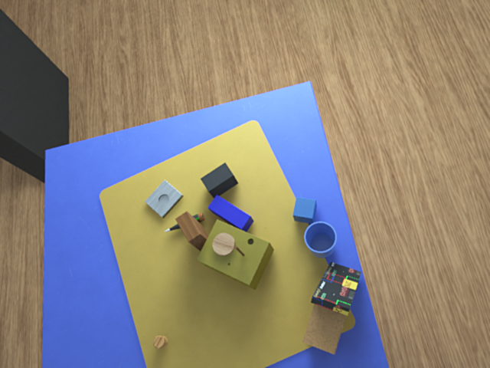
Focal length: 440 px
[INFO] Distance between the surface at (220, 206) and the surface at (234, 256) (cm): 11.9
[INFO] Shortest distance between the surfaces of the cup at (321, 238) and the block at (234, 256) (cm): 6.6
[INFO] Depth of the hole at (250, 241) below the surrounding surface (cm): 1.0
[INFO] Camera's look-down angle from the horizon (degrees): 66
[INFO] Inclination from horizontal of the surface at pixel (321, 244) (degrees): 0
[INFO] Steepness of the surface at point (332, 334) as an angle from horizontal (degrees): 0
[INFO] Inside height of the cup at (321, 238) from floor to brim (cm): 6.6
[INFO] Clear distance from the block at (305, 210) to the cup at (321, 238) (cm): 1.9
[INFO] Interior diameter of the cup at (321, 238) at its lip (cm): 5.4
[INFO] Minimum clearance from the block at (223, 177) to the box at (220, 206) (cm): 1.1
